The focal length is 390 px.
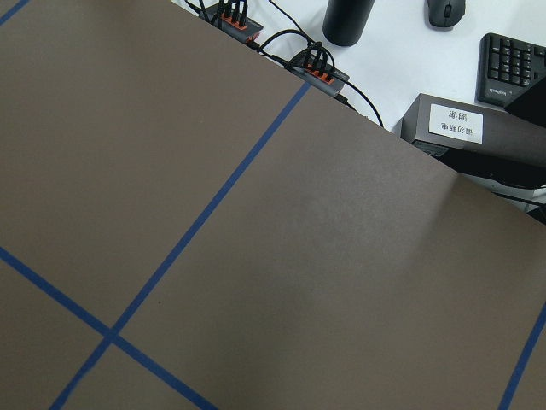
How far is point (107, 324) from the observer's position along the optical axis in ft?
1.413

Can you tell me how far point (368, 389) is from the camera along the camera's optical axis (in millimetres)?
427

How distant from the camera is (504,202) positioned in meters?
0.506

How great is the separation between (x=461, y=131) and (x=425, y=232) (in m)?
0.191

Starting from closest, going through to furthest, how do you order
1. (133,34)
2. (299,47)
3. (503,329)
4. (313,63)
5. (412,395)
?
(412,395) → (503,329) → (133,34) → (313,63) → (299,47)

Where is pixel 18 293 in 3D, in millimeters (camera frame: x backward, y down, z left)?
(-434, 99, 282)

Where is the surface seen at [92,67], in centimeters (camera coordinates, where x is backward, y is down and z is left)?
(-52.7, -18.2, 24.2)

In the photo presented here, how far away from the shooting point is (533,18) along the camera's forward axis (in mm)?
746

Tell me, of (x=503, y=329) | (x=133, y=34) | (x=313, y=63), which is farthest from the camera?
(x=313, y=63)

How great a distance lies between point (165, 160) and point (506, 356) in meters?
0.464

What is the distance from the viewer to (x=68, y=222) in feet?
1.515

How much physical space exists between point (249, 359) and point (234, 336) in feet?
0.097

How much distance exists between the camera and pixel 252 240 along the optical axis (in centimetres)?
47.0

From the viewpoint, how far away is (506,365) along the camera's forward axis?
1.459 ft

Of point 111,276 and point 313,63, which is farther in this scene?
point 313,63

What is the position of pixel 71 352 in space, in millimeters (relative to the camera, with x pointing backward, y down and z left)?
(-419, 159, 216)

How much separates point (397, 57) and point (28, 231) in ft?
2.058

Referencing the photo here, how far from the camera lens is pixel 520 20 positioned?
742mm

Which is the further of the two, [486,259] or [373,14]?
[373,14]

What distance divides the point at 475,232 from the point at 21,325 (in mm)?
538

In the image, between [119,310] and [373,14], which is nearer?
[119,310]

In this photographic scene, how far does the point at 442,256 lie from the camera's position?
479mm

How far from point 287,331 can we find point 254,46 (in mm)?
454
